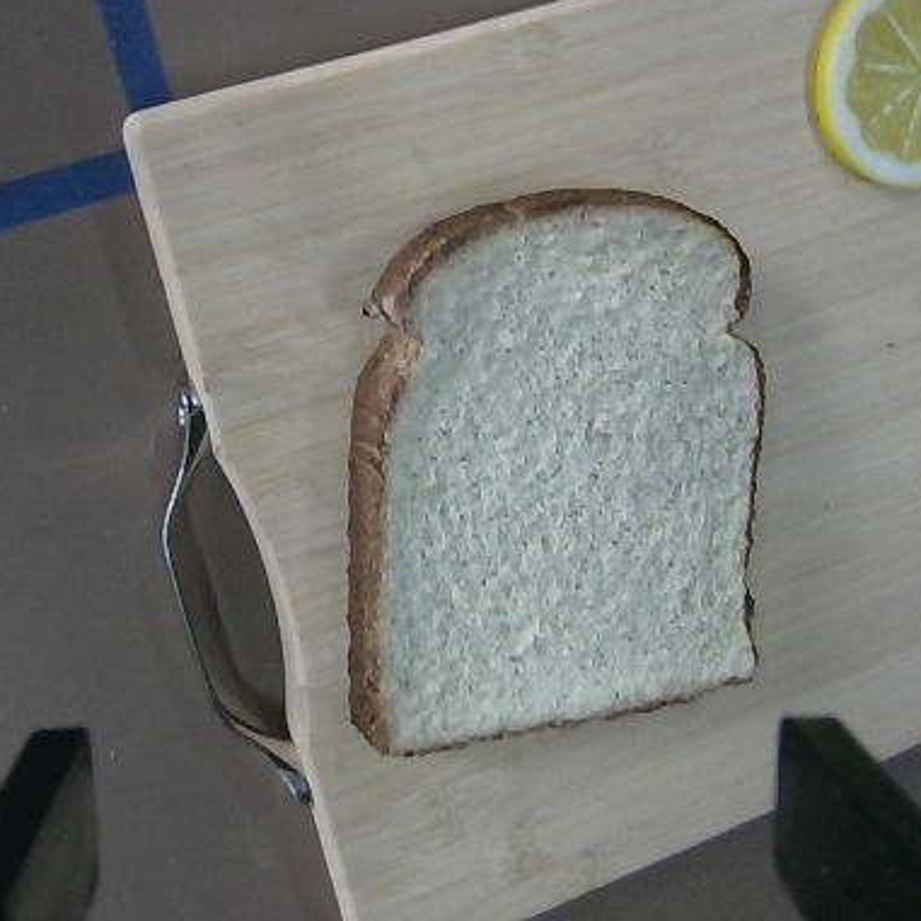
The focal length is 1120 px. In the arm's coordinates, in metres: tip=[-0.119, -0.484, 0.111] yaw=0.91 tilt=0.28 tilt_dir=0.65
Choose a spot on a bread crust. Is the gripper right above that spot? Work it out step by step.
Bread crust: pixel (383, 378)
Where the gripper would land: (270, 516)
Offset right in the image ≈ 0.026 m
Offset up in the image ≈ 0.034 m
Image right, in the arm's axes = (cos(yaw), sin(yaw)) = (cos(0.91), sin(0.91)) = (0.614, 0.790)
Image up, in the arm's axes = (-sin(yaw), cos(yaw)) = (-0.790, 0.614)
Move = offset right × image right + offset up × image up = 0.026 × (0.614, 0.790) + 0.034 × (-0.790, 0.614) = (-0.011, 0.041) m
New position = tip + move = (-0.119, -0.484) + (-0.011, 0.041) = (-0.130, -0.443) m
Length of the move = √((-0.011)² + 0.041²) = 0.042 m
Lined up (within 0.02 m)? 0.042 ≥ 0.02, so no
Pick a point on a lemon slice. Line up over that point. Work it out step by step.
Lemon slice: pixel (914, 51)
Where the gripper would land: (270, 516)
Offset right in the image ≈ 0.170 m
Offset up in the image ≈ 0.109 m
Image right, in the arm's axes = (cos(yaw), sin(yaw)) = (cos(0.91), sin(0.91)) = (0.614, 0.790)
Image up, in the arm's axes = (-sin(yaw), cos(yaw)) = (-0.790, 0.614)
Move = offset right × image right + offset up × image up = 0.170 × (0.614, 0.790) + 0.109 × (-0.790, 0.614) = (0.018, 0.201) m
New position = tip + move = (-0.119, -0.484) + (0.018, 0.201) = (-0.101, -0.283) m
Length of the move = √(0.018² + 0.201²) = 0.202 m
Already lined up (within 0.02 m)? 0.202 ≥ 0.02, so no
